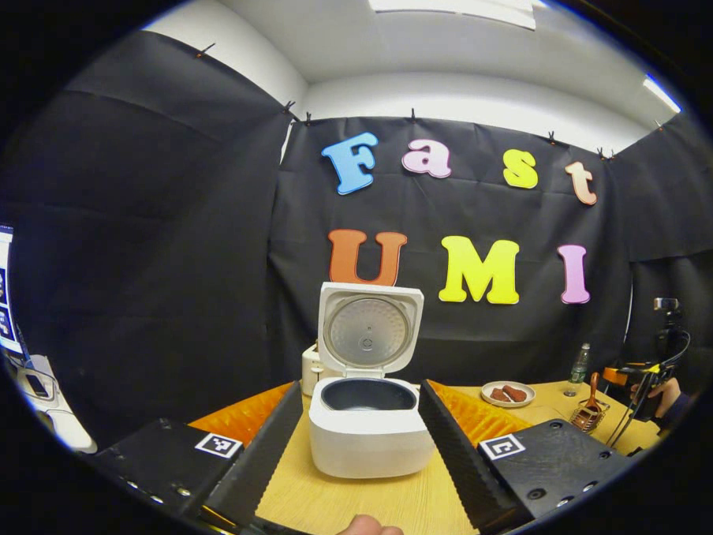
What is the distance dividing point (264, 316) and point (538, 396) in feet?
3.644

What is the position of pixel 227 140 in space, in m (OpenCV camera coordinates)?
(-0.491, -0.540, 0.741)

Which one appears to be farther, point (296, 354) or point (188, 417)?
point (296, 354)

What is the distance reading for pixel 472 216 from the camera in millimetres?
948

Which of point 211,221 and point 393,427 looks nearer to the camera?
point 393,427

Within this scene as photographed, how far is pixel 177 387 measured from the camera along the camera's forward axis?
0.583 metres

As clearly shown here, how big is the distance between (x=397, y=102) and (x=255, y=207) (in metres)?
1.320

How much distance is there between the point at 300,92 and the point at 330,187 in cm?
141.1

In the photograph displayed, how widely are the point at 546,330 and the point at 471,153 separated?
951 mm

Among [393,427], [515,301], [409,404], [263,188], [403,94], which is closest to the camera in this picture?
[393,427]

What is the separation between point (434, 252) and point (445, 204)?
0.774 ft

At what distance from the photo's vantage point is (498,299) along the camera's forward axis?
0.883 meters

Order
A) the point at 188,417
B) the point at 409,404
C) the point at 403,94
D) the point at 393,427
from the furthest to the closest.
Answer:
1. the point at 403,94
2. the point at 188,417
3. the point at 409,404
4. the point at 393,427

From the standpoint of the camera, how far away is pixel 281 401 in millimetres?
114

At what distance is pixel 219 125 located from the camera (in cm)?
68.3

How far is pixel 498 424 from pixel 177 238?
85.9 centimetres

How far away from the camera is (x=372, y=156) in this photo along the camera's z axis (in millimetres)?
1032

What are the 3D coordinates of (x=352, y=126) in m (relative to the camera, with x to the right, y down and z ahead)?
(-0.028, -0.785, 1.055)

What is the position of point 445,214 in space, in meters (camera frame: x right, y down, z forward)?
(0.364, -0.253, 0.972)

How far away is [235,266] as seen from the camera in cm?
84.7

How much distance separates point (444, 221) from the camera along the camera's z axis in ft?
3.184

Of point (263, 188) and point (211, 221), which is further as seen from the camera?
point (263, 188)

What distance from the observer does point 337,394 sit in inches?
18.87
